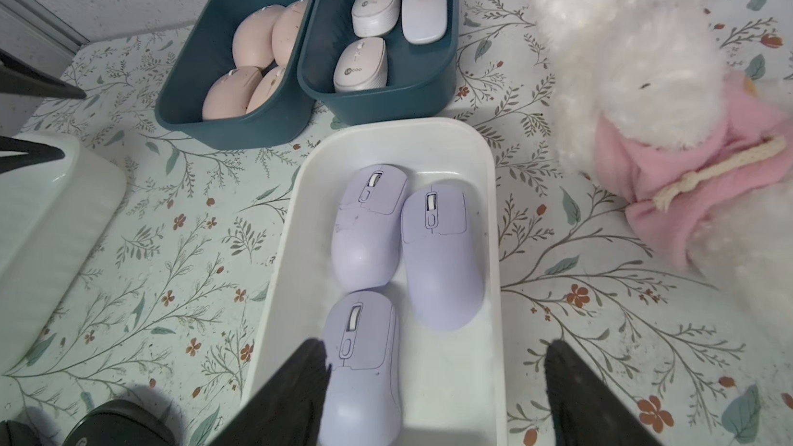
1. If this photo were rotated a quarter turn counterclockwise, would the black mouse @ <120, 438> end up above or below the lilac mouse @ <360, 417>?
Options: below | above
below
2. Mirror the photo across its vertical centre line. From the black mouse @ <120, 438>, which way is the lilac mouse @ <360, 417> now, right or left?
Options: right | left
left
